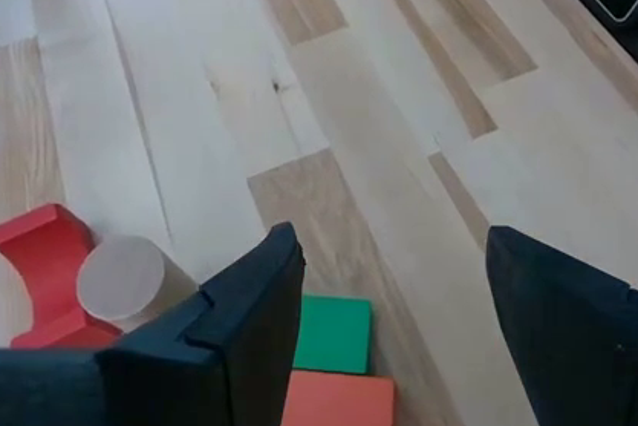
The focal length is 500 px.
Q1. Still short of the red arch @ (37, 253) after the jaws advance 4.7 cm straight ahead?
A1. Yep

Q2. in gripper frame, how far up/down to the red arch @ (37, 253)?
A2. Down by 5.4 cm

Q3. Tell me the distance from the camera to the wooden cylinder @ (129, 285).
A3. 16.7 cm

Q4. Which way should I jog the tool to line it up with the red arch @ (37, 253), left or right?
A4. Left

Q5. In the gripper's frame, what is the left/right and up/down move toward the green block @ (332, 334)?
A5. Left by 1.7 cm, down by 7.9 cm

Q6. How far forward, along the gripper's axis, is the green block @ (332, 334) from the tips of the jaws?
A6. 7.1 cm

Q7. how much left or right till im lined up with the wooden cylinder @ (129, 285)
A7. Left by 8.5 cm

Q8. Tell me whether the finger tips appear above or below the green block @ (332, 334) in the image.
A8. Above

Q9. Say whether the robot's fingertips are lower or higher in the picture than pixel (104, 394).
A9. Higher

